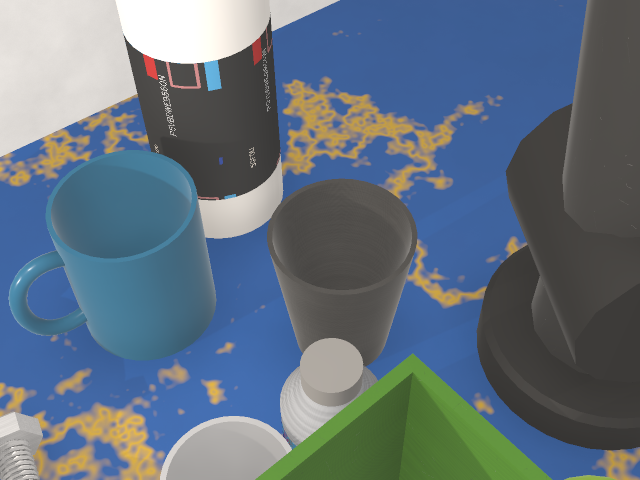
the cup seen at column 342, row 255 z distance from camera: 54.2 cm
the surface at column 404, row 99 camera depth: 69.4 cm
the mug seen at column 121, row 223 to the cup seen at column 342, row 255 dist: 14.6 cm
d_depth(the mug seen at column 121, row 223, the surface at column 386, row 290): 10.0 cm
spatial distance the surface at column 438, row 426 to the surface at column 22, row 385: 29.7 cm
